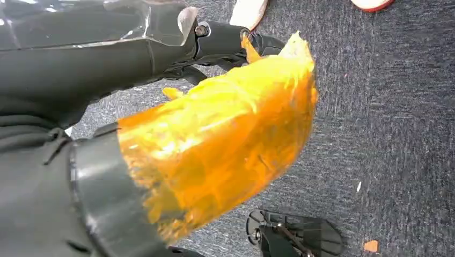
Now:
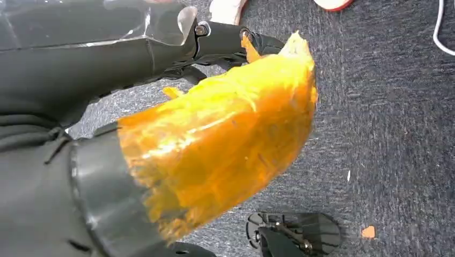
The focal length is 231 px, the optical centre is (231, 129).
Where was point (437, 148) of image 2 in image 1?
out of view
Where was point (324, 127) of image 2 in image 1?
[340, 133]
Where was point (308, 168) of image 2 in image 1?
[317, 173]
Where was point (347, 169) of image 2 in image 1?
[358, 180]
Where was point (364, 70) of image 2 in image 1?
[392, 80]
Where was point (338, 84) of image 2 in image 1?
[362, 90]
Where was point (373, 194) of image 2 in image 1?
[381, 208]
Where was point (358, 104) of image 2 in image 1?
[380, 114]
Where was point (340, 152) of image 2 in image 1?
[354, 161]
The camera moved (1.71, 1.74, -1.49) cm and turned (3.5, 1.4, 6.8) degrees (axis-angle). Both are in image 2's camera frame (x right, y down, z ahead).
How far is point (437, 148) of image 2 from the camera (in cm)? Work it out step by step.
Same point in image 1: out of view, so can't triangulate
Depth by eye ≈ 42.7 cm
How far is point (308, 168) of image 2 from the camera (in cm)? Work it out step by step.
Same point in image 1: (317, 173)
Lens distortion: small
With the camera's turn undone = (317, 173) rotated by (-3.5, -1.4, -6.8) degrees = (317, 177)
Shift in x = 317 − 308 = 9 px, too small to triangulate
Depth by eye ≈ 53.5 cm
